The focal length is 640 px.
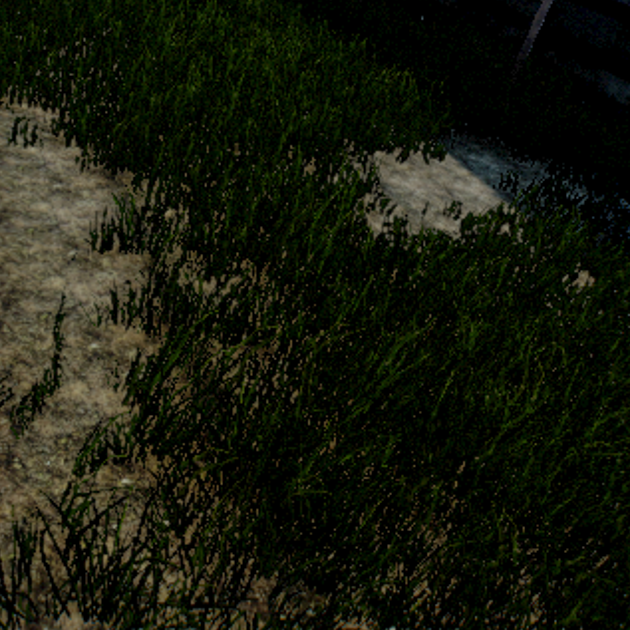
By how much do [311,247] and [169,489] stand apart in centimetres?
242

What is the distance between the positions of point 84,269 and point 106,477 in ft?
5.82

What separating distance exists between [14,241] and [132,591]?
286 cm

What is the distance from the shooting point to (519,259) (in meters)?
6.17

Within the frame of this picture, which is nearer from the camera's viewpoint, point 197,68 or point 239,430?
point 239,430

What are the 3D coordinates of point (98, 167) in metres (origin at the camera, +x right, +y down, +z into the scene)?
(-1.97, -1.35, 5.61)

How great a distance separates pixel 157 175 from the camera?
563 cm

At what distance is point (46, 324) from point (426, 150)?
603cm

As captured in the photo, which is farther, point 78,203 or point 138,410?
point 78,203

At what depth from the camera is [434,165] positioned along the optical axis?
27.4ft

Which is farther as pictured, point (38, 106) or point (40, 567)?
point (38, 106)

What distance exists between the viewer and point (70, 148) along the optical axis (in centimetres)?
576

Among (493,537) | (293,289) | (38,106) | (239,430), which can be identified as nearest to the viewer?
(239,430)

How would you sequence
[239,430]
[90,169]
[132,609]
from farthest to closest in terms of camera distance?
[90,169]
[239,430]
[132,609]

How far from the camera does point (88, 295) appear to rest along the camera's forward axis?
4.18m

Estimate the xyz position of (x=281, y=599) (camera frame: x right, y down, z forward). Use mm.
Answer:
(-160, 1256, 2937)

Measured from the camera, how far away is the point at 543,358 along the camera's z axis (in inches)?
200

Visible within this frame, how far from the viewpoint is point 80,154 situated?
5.72 m

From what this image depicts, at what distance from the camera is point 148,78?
681 cm

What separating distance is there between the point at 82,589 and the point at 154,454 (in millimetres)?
829

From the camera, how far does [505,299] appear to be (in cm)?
540

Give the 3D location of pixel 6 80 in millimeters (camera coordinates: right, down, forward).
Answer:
(-3199, -2444, 6316)

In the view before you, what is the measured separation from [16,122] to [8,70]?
5.23 feet
